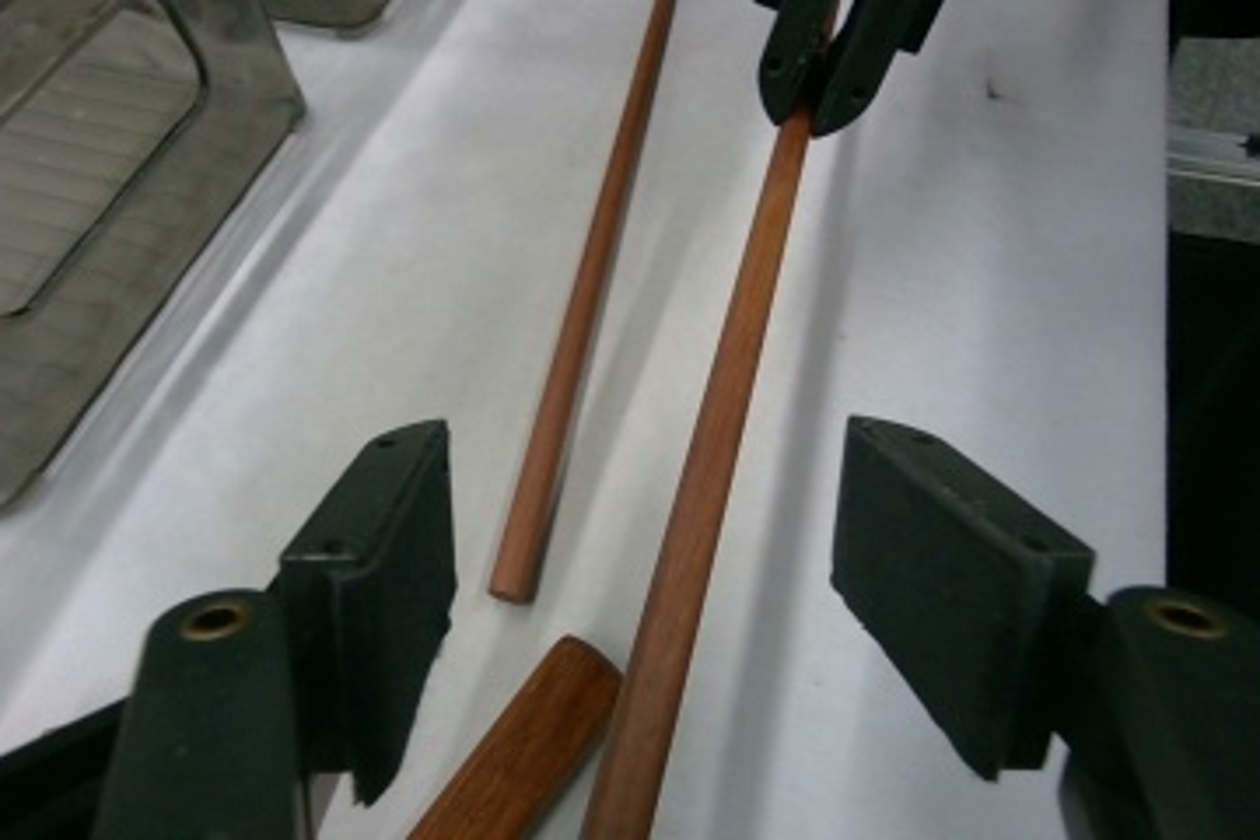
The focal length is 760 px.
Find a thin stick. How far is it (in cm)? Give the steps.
Position in the image: (516, 775)
Opposite edges: (487, 732), (563, 789)
Size in the image = √((563 - 487)² + (789 - 732)²) = 95 px
True size ≈ 1.6 cm
Distance = focal length × true size / size in the image = 760 × 1.6 / 95 = 12.8 cm
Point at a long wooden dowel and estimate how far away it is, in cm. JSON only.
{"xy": [526, 533], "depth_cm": 15.7}
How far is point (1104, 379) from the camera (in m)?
0.171
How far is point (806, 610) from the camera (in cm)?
15.1
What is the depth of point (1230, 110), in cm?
95.7
